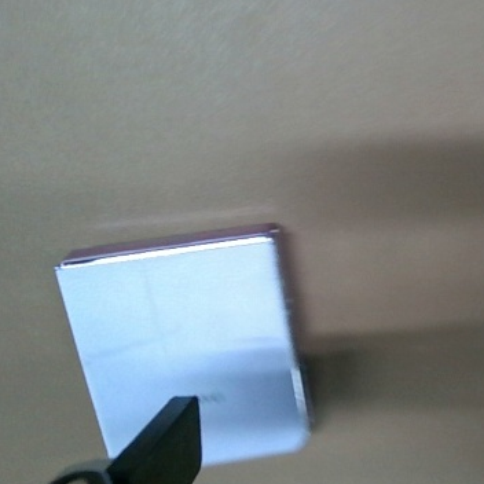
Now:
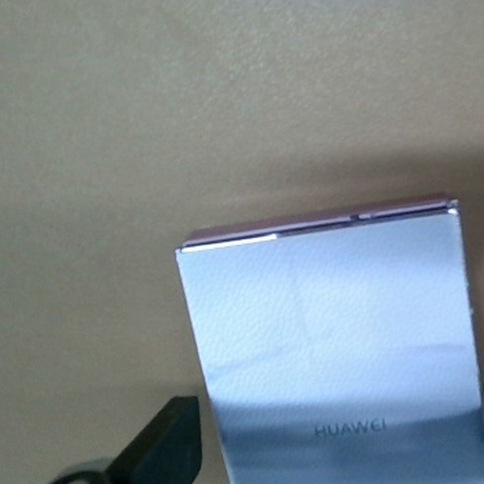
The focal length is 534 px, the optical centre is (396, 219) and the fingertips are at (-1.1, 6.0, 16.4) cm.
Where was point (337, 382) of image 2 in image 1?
[185, 366]
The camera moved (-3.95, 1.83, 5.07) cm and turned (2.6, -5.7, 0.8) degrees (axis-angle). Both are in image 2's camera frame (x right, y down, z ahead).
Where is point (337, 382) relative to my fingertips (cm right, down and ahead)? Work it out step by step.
Match in image 1: (185, 366)
Lens distortion: small
With the camera's turn undone = (185, 366) rotated by (-2.6, 5.7, -0.8) degrees = (244, 390)
Disparity in x = 244 - 337 = -93 px
Pixels from centre = 244 - 396 = -152 px
Depth = (focal length × move right - pixels from centre × move ahead) / disparity = (534 × (-3.95) - (-152) × 5.07) / (-93) = (-2109.3 - (-770.64)) / (-93) = -1338.66 / (-93) = 14.4 cm
Right of the camera = (x - centre x) × depth / focal length = (337 - 396) × 14.4 / 534 = -1.6 cm
Down from the camera = (y - centre y) × depth / focal length = (382 - 219) × 14.4 / 534 = 4.4 cm
From the fingertips = (right, down, depth) - fingertips = (-1.6, 4.4, 14.4) - (-1.1, 6.0, 16.4) = (-0.5, -1.6, -2.0) cm
Would the fingertips close on that exact spot? maybe
